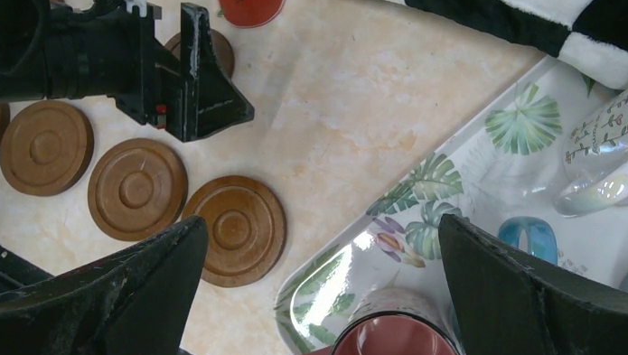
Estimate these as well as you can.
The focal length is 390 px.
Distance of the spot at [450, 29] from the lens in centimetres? Roughly 39.0 centimeters.
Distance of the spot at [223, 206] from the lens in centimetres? Roughly 39.7 centimeters.
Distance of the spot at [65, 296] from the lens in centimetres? Roughly 7.6 centimeters.
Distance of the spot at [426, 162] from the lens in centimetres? Roughly 37.0 centimeters.
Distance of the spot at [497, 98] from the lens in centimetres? Roughly 36.2 centimeters.
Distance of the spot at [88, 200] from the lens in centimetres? Roughly 42.4 centimeters.
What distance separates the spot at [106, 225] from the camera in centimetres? Roughly 41.8 centimeters.
